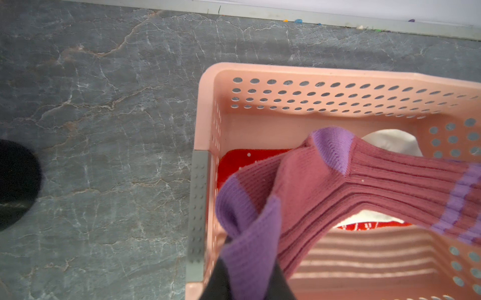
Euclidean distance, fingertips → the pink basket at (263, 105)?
13.3 cm
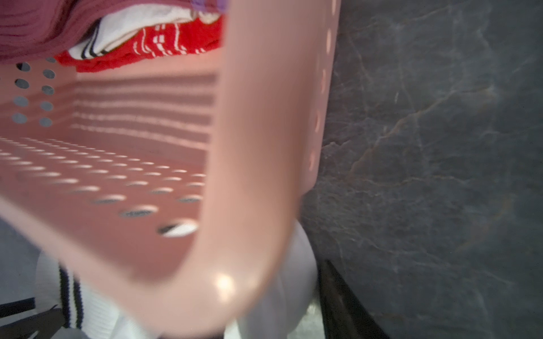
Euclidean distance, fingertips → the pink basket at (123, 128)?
17.0 cm
